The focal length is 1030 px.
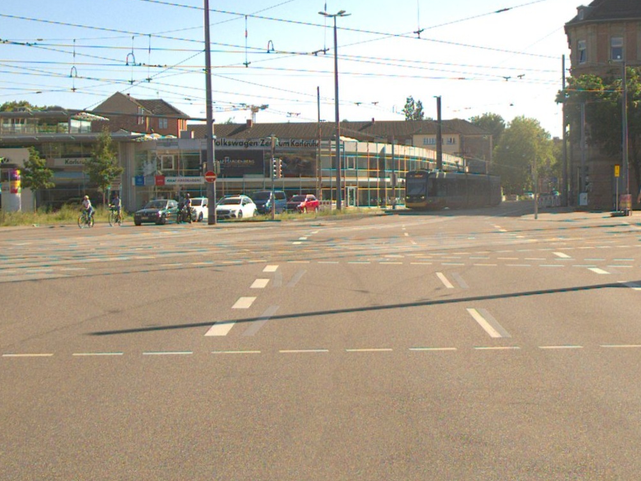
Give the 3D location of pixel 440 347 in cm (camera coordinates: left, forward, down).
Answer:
(-127, 1092, 108)

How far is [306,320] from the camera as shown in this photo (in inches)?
522

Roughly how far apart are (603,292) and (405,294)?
10.6 ft

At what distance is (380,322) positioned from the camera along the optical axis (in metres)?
13.1

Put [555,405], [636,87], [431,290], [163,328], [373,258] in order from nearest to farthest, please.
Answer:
[555,405] → [163,328] → [431,290] → [373,258] → [636,87]

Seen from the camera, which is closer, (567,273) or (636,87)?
(567,273)

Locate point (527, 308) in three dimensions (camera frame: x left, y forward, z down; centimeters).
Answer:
(-295, 1470, 93)

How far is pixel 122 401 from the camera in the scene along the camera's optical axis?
8090 millimetres

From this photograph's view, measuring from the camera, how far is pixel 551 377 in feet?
29.9

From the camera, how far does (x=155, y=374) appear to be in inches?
370

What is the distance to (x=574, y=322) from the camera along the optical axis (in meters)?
13.1

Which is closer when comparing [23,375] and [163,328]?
[23,375]

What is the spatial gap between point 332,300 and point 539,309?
313 cm

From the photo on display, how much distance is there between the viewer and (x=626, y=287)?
17821mm

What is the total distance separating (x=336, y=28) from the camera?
76.0 m

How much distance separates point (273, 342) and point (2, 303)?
575 centimetres

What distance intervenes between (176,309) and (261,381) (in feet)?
19.7

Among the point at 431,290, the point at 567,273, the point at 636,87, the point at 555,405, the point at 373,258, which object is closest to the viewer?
the point at 555,405

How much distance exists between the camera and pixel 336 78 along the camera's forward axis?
75.9 meters

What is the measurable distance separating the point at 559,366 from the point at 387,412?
2696mm

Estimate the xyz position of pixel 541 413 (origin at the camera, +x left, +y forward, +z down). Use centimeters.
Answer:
(-163, 759, 121)

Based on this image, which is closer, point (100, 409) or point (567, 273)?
point (100, 409)

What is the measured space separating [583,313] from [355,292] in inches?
162
